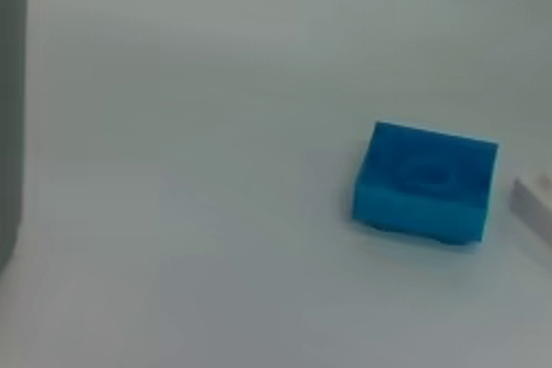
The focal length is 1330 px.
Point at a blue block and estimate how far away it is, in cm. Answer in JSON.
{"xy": [423, 182], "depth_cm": 31.8}
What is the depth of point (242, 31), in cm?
39.9
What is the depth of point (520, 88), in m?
0.383
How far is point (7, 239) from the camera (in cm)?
27.7
